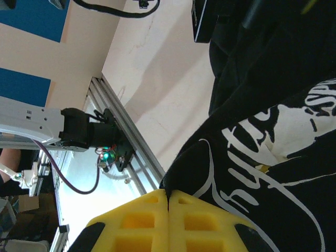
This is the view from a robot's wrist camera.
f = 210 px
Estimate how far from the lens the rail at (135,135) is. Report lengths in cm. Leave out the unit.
45.4
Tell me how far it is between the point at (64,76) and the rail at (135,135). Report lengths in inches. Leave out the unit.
16.0
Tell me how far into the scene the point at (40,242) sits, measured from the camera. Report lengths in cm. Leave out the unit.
247.8
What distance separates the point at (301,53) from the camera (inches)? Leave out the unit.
6.9
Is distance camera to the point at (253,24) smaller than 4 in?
Nope.
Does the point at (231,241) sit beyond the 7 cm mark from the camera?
Nope.
